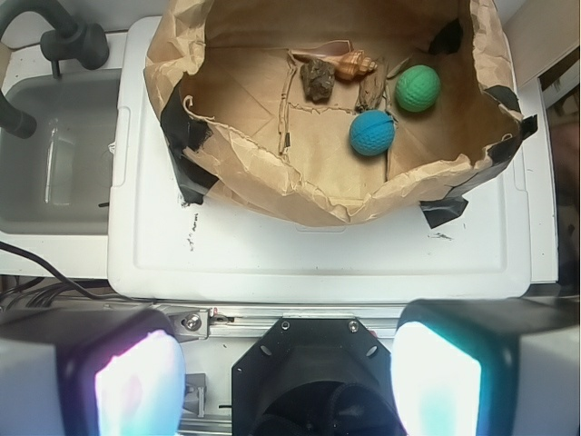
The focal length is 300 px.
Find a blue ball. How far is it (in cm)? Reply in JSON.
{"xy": [372, 132], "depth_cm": 25.1}
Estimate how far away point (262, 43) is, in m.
0.29
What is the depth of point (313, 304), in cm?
27.2
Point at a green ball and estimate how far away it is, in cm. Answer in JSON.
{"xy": [418, 84], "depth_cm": 25.2}
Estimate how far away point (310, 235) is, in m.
0.28
